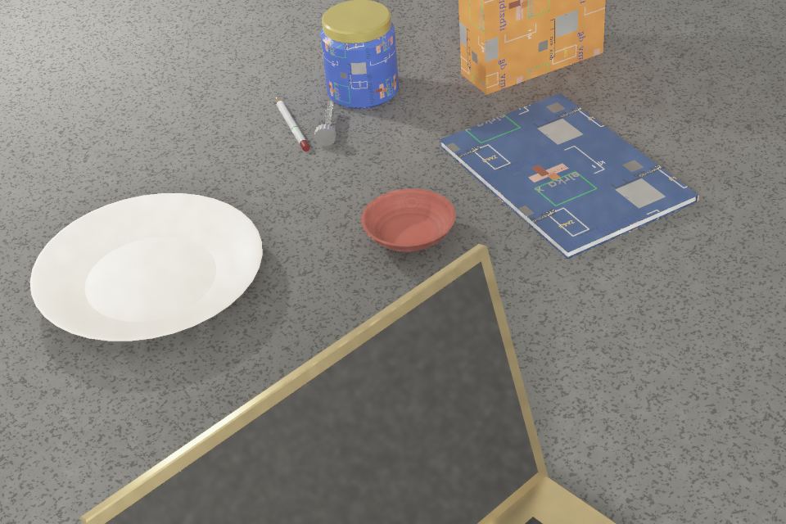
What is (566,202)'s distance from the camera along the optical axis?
128.8 centimetres

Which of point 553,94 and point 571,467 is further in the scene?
point 553,94

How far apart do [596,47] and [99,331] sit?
692 millimetres

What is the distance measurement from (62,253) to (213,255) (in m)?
0.15

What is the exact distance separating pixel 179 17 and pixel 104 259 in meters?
0.50

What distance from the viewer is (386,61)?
56.53 inches

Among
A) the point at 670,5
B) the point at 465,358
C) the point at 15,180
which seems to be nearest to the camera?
the point at 465,358

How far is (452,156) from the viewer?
1.38 meters

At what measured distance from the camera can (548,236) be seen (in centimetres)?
125.5

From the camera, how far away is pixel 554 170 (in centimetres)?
133.2

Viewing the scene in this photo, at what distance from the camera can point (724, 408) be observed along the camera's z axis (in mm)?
1070

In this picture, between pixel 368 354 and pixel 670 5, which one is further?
pixel 670 5

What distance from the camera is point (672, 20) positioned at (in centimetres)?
157.4

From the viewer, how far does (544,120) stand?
1.41 m

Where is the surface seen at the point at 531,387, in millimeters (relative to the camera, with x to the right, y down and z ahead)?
(120, 109, 1103)

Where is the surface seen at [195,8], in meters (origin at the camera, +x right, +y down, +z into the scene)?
(-0.261, -0.334, 1.682)

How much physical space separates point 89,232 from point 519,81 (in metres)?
0.53
